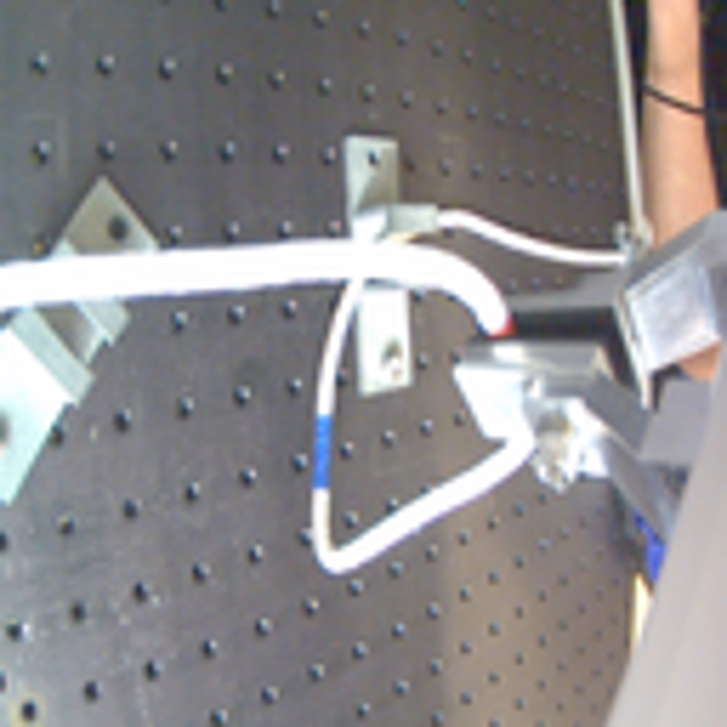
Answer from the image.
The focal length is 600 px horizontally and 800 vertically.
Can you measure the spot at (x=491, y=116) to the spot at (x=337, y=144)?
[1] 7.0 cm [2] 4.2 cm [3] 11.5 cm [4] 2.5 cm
[3] 11.5 cm
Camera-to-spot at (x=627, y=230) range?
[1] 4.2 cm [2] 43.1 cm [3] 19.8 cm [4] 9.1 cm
[2] 43.1 cm
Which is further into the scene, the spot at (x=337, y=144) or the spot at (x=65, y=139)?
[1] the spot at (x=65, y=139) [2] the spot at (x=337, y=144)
[2] the spot at (x=337, y=144)
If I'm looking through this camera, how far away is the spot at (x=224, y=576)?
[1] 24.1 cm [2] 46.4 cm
[1] 24.1 cm
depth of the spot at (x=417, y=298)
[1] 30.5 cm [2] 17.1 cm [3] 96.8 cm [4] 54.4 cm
[1] 30.5 cm
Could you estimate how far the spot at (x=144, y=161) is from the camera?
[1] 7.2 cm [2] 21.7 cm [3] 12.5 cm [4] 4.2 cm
[2] 21.7 cm
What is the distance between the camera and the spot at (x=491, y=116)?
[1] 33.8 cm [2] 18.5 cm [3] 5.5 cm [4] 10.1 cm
[1] 33.8 cm
